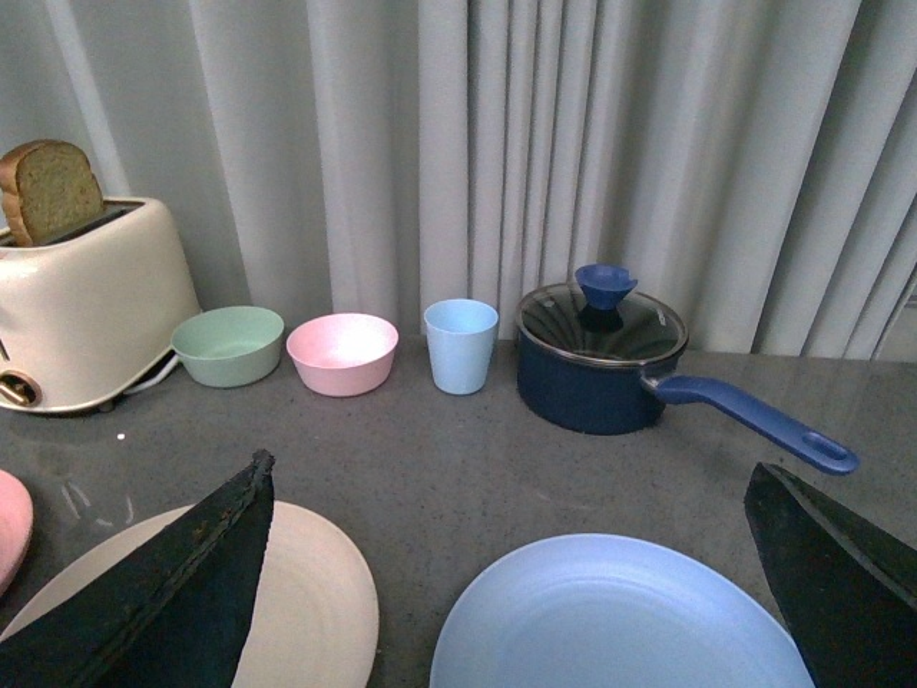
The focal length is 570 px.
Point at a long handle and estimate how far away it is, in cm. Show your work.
Position in the image: (760, 424)
Endpoints: (659, 377), (857, 463)
Apparent size = sqrt((857 - 659)**2 + (463 - 377)**2) = 216 px
Real size ~ 16.8 cm
Depth = focal length * real size / apparent size = 570 * 16.8 / 216 = 44.3 cm
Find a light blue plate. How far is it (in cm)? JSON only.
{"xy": [618, 618], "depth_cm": 37.5}
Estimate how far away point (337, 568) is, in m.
0.38
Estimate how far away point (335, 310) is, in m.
0.69
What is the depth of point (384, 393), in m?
0.60
